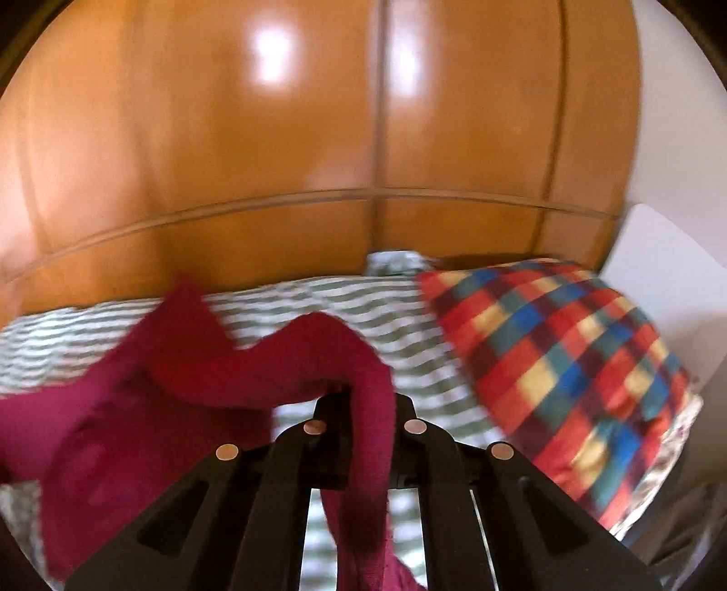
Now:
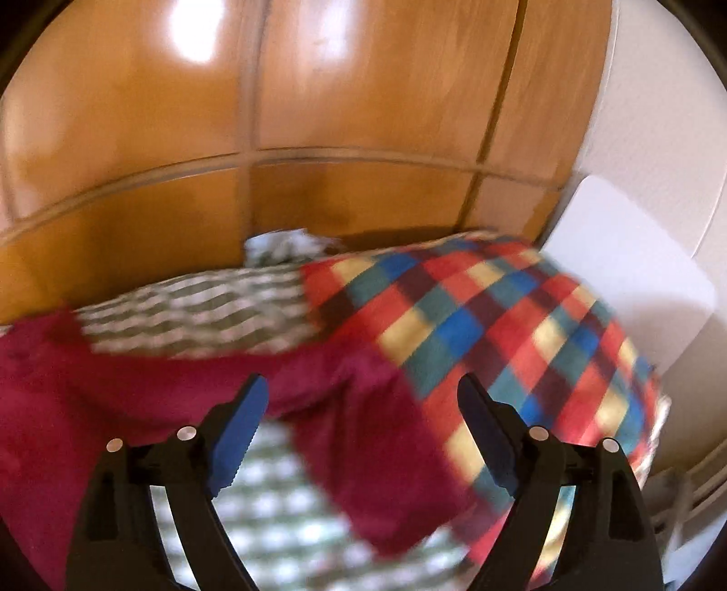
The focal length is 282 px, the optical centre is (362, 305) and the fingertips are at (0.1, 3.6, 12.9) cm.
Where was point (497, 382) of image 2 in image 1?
[551, 351]
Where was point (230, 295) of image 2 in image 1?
[362, 291]
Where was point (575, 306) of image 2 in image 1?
[615, 309]
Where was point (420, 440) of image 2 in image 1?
[500, 380]
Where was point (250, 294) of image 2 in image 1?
[377, 292]
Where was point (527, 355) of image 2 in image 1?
[573, 336]
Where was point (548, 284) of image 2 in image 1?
[596, 293]
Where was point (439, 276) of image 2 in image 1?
[514, 283]
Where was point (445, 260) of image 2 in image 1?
[519, 274]
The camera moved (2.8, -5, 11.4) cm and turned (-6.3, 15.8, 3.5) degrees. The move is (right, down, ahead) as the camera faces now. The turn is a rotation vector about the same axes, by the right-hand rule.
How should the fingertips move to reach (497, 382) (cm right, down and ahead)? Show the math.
In image 1: (551, 351)
Lens distortion: significant, but it mostly cancels in the depth
Corrected for the turn = (551, 351) rotated by (6.3, -15.8, -3.5) degrees = (454, 308)
Disparity in y = 308 − 382 = -74 px
Pixels from centre = 308 − 305 = 3 px
Depth = (focal length × move down − pixels from centre × move ahead) / disparity = (282 × (-5) − 3 × 11.4) / (-74) = (-1410 − 34.2) / (-74) = -1444.2 / (-74) = 19.5 cm
Right of the camera ≈ 10.5 cm
Down from the camera ≈ 6.0 cm
Offset = (right, down, depth) − fingertips = (10.5, 6.0, 19.5) − (0.1, 3.6, 12.9) = (10.4, 2.4, 6.6) cm
If I closed now, would that point be between the fingertips? no
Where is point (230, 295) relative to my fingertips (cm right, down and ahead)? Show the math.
In image 1: (362, 291)
Lens distortion: too large to triangulate
Depth ≈ 27.2 cm
Right of the camera ≈ -13.9 cm
Down from the camera ≈ -1.1 cm
Offset = (right, down, depth) − fingertips = (-13.9, -1.1, 27.2) − (0.1, 3.6, 12.9) = (-14.0, -4.7, 14.3) cm
If I closed now, would that point be between the fingertips? no
